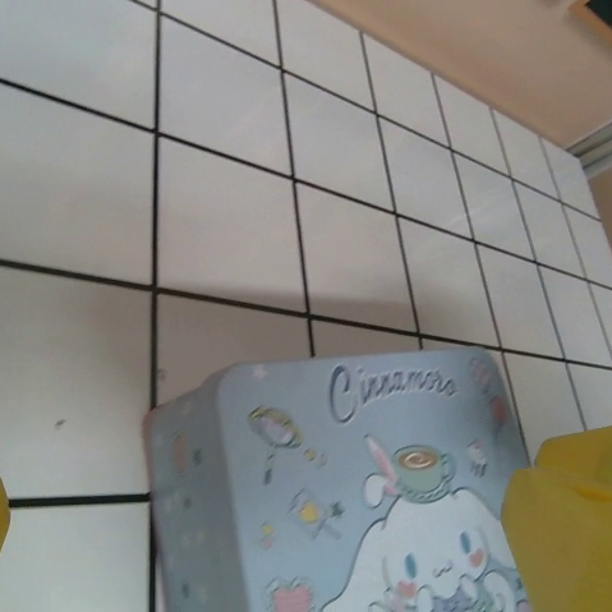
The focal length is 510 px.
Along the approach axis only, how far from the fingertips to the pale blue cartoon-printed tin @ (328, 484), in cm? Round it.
7 centimeters
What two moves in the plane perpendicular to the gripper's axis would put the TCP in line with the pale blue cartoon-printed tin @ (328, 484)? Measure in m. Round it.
0.03 meters right; 0.06 meters down
